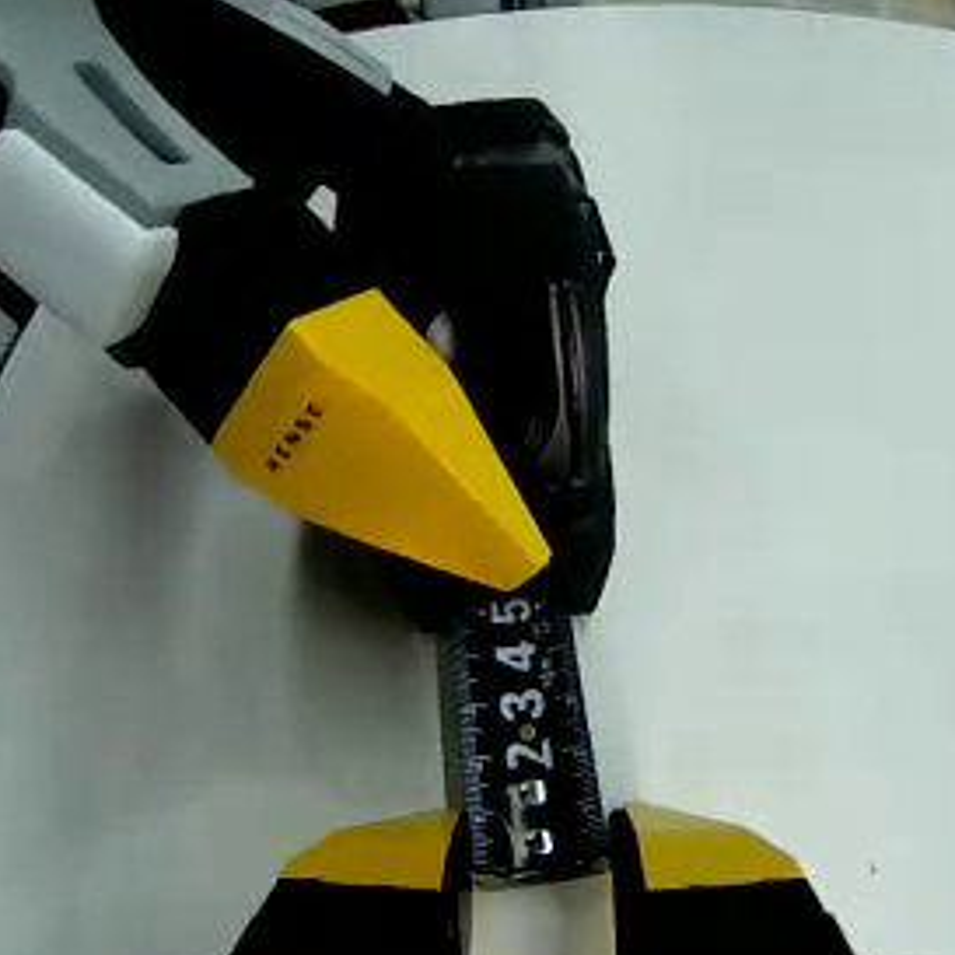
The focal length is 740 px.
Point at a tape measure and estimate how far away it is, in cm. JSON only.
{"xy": [512, 697], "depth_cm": 12.8}
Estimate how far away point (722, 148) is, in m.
0.283
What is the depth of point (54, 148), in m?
0.074
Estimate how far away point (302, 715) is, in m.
0.142
